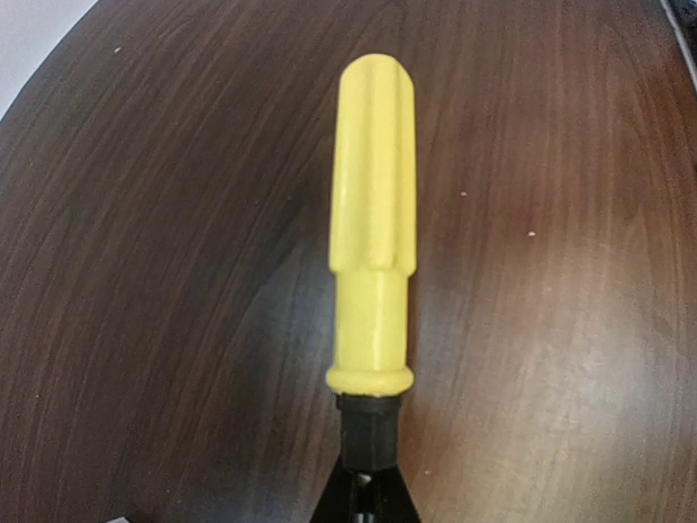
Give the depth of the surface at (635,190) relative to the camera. About 0.185 m.
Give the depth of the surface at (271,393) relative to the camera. About 0.170 m.
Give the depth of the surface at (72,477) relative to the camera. About 0.160 m.
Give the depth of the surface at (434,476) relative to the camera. About 0.149 m.
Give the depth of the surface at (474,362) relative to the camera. About 0.165 m.
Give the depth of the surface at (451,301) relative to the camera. About 0.176 m.
